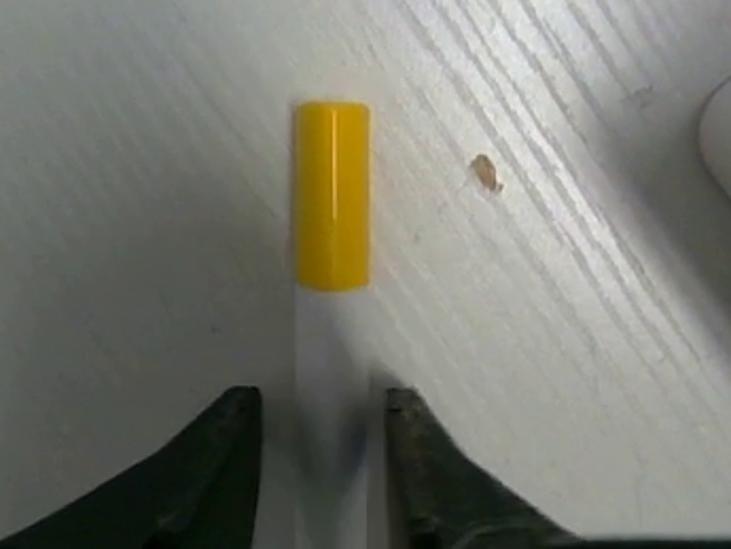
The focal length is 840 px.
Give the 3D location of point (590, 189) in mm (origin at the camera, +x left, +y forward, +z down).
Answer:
(-39, 145, -14)

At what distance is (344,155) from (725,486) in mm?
93

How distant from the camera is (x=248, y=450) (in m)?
0.127

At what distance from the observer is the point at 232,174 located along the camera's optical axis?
14.2cm

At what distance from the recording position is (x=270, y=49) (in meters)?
0.139

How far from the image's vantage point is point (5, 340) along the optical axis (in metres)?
0.146

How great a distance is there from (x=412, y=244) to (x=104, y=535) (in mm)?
80

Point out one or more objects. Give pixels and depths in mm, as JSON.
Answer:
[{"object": "yellow cap", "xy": [331, 219], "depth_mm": 137}]

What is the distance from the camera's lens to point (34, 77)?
13.9cm

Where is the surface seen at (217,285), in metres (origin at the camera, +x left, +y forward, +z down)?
(0.026, 0.145, 0.002)

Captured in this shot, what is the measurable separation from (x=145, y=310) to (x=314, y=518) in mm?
48

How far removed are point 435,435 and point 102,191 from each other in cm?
7.1

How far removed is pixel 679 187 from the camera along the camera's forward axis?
0.145 meters

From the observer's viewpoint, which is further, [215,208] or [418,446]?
[215,208]

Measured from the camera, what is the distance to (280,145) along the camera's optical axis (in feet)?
0.465

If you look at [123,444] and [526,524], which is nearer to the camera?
[526,524]

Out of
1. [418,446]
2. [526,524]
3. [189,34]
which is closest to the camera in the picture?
[526,524]

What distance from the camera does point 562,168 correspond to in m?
0.143
